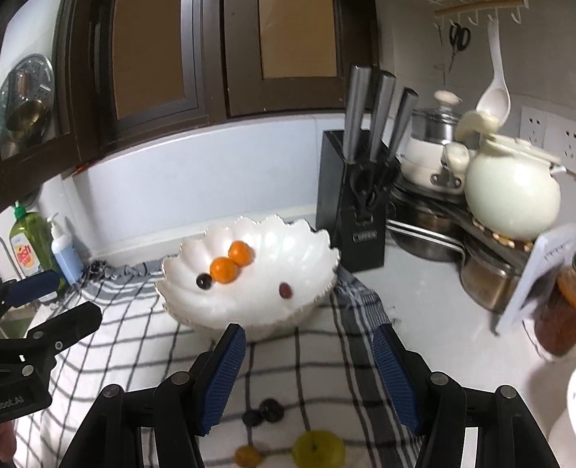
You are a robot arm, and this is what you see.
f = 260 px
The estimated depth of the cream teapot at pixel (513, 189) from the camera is 8.4 inches.
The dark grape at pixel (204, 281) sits 16.0 inches from the camera.
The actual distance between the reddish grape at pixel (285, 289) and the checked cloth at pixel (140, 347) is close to 9.8 inches.
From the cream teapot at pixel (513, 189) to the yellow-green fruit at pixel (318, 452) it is 13.8 inches.
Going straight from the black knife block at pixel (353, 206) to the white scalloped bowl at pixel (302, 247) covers 4.8 inches.
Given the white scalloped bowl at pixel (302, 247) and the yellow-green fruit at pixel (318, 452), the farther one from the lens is the white scalloped bowl.
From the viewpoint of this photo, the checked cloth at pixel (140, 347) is 12.4 inches away.
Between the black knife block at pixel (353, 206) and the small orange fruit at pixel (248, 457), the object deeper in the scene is the black knife block.
